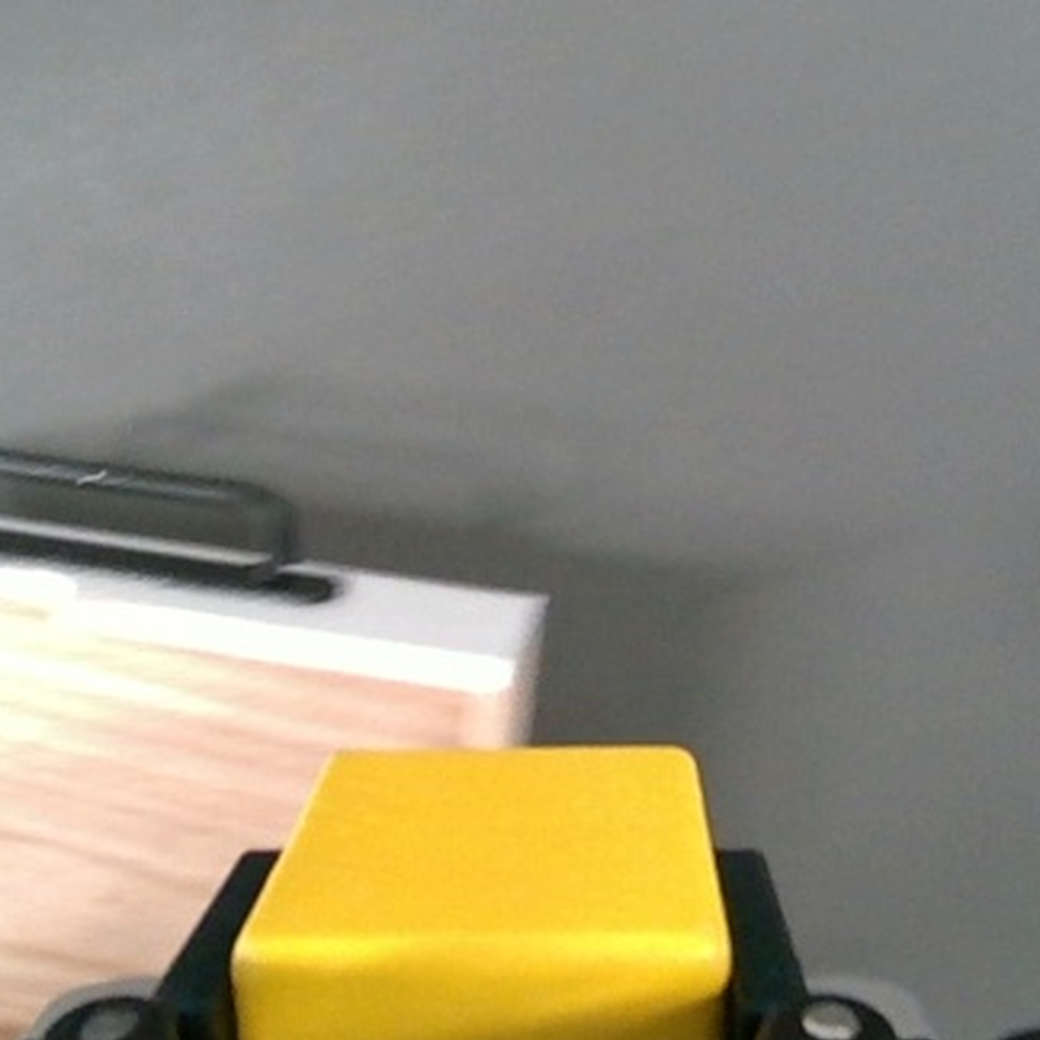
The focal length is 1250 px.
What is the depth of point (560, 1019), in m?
0.12
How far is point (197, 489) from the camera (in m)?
0.41
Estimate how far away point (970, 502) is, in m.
0.52
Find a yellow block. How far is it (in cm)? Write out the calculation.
Location: (479, 954)
Endpoints: (239, 1003), (720, 1003)
Span in the image = 720 - 239 = 481 px
Physical span ~ 4.5 cm
Depth = focal length * physical span / span in the image = 1250 * 4.5 / 481 = 11.7 cm
